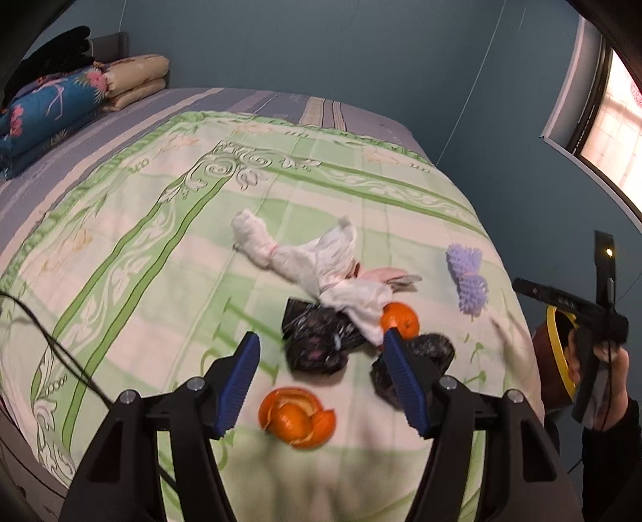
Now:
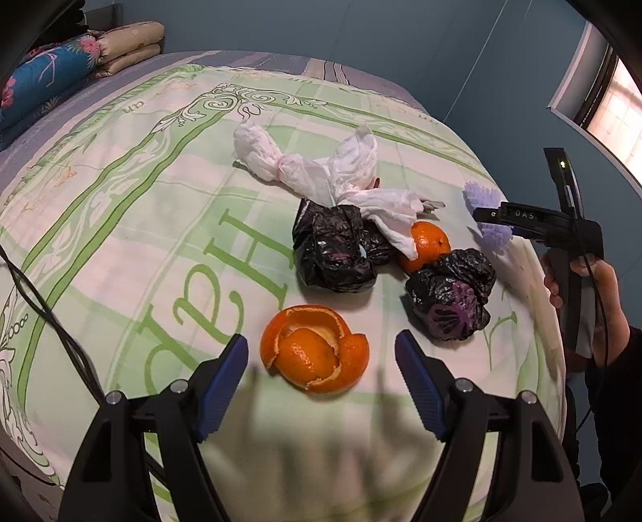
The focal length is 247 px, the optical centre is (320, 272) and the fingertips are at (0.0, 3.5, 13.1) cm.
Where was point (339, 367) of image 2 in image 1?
[312, 433]
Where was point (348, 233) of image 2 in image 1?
[323, 332]
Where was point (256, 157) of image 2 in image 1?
[252, 247]
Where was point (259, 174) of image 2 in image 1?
[255, 260]
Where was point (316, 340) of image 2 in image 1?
[298, 412]
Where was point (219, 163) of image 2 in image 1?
[220, 245]
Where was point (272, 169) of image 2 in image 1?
[265, 258]
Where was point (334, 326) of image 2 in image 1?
[311, 403]
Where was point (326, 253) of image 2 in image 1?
[304, 353]
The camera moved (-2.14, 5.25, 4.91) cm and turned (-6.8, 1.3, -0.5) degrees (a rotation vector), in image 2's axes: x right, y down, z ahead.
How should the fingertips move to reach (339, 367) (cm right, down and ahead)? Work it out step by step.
Match in image 1: (312, 433)
Lens distortion: too large to triangulate
Depth by eye ≈ 12.6 cm
Right of the camera ≈ 1.0 cm
Down from the camera ≈ 5.1 cm
Offset = (right, down, depth) - fingertips = (1.0, 5.1, 12.6) - (0.0, 3.5, 13.1) = (1.0, 1.6, -0.5) cm
Between the fingers? maybe
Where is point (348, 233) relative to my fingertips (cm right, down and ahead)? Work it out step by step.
Match in image 1: (323, 332)
Lens distortion: small
Corrected for the turn = (323, 332) rotated by (6.8, -1.3, 0.5) degrees = (317, 302)
Shift in y = 302 - 233 = 69 px
Pixels from centre = 302 - 272 = 30 px
Depth = (focal length * move down - pixels from centre * move ahead) / shift = (247 * 5.25 - 30 * 4.91) / 69 = (1296.75 - 147.3) / 69 = 1149.45 / 69 = 16.7 cm
Right of the camera = (x - centre x) * depth / focal length = (348 - 320) * 16.7 / 247 = 1.9 cm
Down from the camera = (y - centre y) * depth / focal length = (233 - 272) * 16.7 / 247 = -2.6 cm
Offset = (right, down, depth) - fingertips = (1.9, -2.6, 16.7) - (0.0, 3.5, 13.1) = (1.9, -6.1, 3.6) cm
Between the fingers? no
